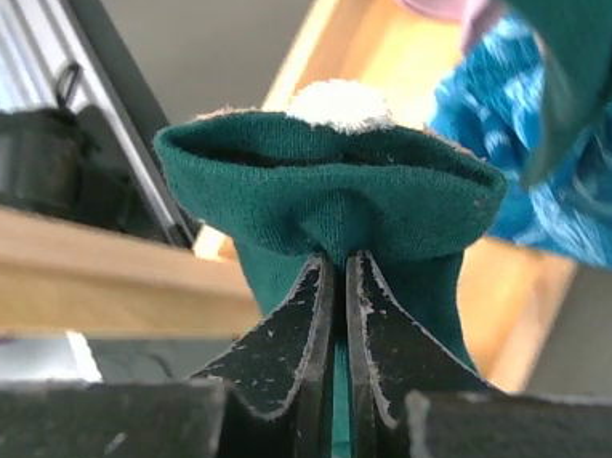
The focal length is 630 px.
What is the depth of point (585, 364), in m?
0.395
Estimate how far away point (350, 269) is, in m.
0.126
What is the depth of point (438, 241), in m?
0.140
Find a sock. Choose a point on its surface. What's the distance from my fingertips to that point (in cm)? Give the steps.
Where the fingertips would meet: pixel (343, 263), depth ≈ 14.9 cm
Sock: pixel (292, 188), depth ≈ 12.5 cm
Ahead = object depth − fingertip depth = 12.5 − 14.9 = -2.4 cm
Right of the fingertips ≈ -0.9 cm
Down from the fingertips ≈ -1.8 cm
Straight-line distance = √(ahead² + right² + down²) = √((-2.4)² + (-0.9)² + (-1.8)²) = 3.1 cm
